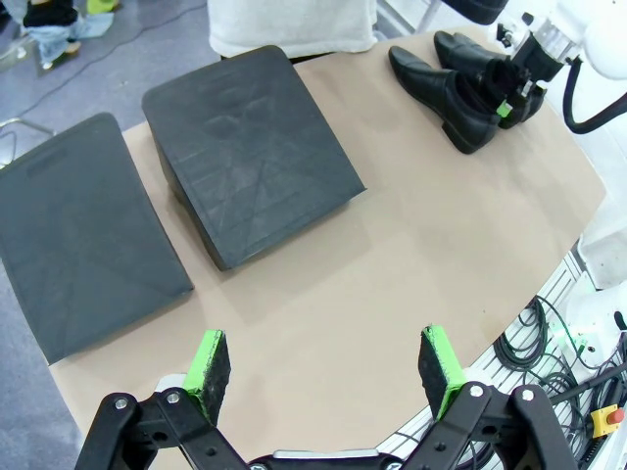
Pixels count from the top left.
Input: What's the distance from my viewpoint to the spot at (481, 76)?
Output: I'd say 60.2 centimeters.
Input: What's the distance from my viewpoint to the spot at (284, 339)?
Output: I'd say 45.0 centimeters.
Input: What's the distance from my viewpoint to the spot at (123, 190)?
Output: I'd say 37.0 centimeters.
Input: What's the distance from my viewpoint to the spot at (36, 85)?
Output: I'd say 133.0 centimeters.
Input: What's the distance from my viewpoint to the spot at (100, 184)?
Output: I'd say 36.1 centimeters.
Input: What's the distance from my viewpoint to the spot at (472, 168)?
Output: I'd say 60.8 centimeters.
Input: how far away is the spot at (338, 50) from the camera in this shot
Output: About 63.0 centimeters.
